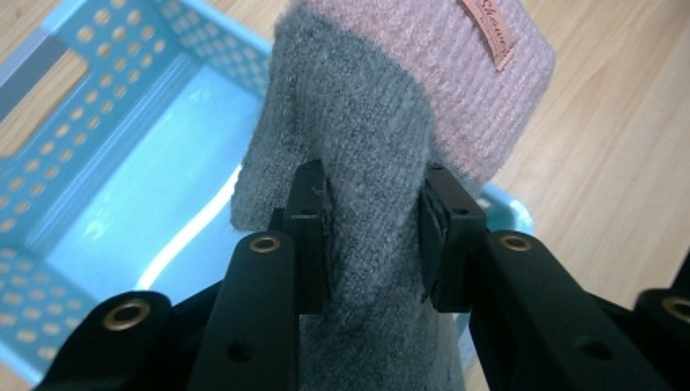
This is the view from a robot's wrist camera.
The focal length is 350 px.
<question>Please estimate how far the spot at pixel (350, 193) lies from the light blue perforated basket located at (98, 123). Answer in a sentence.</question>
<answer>I'd say 263 millimeters.</answer>
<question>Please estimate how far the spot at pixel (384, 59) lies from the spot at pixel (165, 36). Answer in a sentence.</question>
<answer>I'd say 253 millimeters.</answer>
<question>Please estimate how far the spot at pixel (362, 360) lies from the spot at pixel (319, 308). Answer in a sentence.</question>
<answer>I'd say 23 millimeters.</answer>
